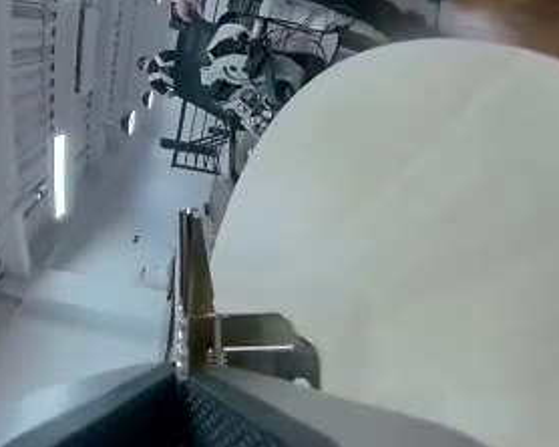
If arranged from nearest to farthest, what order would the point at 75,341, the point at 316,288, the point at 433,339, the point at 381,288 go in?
the point at 433,339 → the point at 381,288 → the point at 316,288 → the point at 75,341

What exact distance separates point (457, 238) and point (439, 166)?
41 millimetres

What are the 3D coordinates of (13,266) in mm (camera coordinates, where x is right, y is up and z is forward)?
(-3300, -632, 2842)

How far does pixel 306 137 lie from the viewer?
1.147 ft

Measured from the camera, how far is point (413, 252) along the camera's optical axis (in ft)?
0.586

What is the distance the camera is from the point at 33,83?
271.6 centimetres

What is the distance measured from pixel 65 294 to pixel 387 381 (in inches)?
163.57

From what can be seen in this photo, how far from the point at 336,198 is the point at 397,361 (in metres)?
0.139

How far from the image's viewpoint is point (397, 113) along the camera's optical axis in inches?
8.11

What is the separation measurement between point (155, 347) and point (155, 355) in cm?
12.7

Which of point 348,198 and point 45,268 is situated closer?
point 348,198

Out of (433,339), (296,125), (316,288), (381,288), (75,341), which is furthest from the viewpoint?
(75,341)

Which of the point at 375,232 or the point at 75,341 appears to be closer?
the point at 375,232

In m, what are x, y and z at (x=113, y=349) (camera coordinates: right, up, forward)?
(-1.946, -1.616, 3.213)

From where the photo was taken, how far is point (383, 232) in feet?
0.677

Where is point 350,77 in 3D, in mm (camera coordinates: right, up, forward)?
(70, 130, 268)

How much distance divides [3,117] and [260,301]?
311.3cm

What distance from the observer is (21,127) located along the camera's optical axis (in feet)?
8.793

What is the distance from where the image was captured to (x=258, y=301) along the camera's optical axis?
40.7 cm

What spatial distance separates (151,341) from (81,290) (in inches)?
45.61

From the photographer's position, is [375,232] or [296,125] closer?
[375,232]

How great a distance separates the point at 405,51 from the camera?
0.658 ft

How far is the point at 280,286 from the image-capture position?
35.0 centimetres
